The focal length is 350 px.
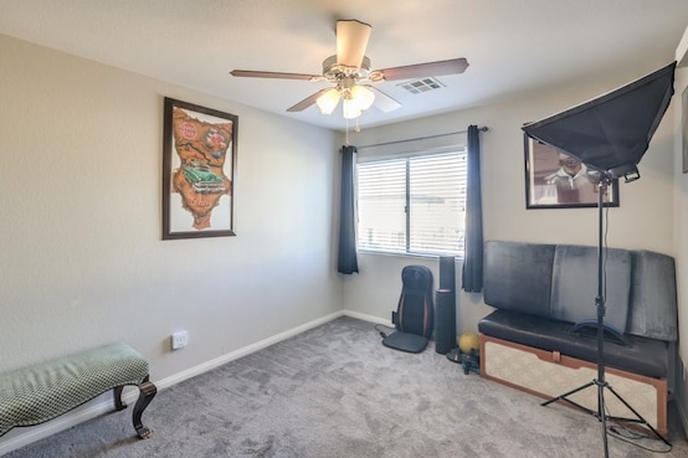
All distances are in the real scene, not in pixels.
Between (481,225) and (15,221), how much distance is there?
3.51 metres

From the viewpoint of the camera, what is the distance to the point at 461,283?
355cm

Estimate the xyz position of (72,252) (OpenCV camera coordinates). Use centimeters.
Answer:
(-177, 15, 216)

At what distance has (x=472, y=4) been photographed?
1684 mm

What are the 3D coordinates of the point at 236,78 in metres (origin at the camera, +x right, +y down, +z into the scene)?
(-0.81, -1.13, 2.54)

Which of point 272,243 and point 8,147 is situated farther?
point 272,243

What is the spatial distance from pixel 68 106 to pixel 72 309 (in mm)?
1315

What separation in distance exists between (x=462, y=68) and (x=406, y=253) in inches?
99.8

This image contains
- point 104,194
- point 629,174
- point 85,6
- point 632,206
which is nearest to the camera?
point 85,6

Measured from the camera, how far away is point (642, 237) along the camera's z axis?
2.68 metres

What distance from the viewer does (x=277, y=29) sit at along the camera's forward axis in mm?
1848

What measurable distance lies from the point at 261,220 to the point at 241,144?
0.75 metres

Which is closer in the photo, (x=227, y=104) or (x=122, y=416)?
(x=122, y=416)

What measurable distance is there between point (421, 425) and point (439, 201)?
86.7 inches

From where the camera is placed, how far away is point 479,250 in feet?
10.9

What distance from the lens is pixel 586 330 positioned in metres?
2.56

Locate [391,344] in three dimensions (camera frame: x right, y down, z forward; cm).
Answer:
(46, 114, 347)

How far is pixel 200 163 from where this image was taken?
2802 millimetres

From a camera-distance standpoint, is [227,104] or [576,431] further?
[227,104]

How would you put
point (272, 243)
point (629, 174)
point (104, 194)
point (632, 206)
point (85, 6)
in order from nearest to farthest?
point (85, 6)
point (629, 174)
point (104, 194)
point (632, 206)
point (272, 243)

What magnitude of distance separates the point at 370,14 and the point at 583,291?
97.2 inches

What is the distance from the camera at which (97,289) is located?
2281 mm

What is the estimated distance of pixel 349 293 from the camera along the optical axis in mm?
4421
